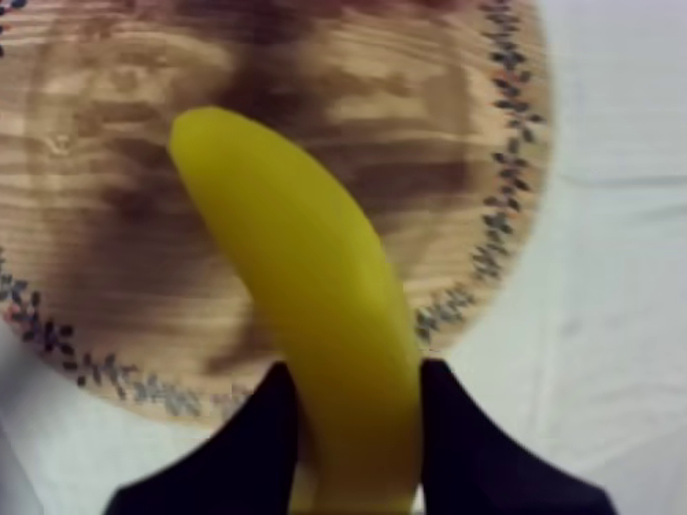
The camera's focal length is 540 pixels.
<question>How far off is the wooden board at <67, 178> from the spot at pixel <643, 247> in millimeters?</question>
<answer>330</answer>
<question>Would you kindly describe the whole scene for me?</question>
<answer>A yellow, banana-like object is between the dark fingers of a gripper. Beneath it is a brown wood-patterned item with a border of dark leaves, resting on a whitish surface. The picture is somewhat blurry, and there is a bit of red at the top edge.</answer>
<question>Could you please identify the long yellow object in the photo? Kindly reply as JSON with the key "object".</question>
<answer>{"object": "banana"}</answer>
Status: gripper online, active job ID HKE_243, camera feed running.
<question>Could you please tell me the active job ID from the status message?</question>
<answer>HKE_243</answer>
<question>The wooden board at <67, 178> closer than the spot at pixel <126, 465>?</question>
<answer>yes</answer>
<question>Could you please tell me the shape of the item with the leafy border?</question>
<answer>It looks round, with a curved outer edge.</answer>
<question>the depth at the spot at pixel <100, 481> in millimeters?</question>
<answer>274</answer>
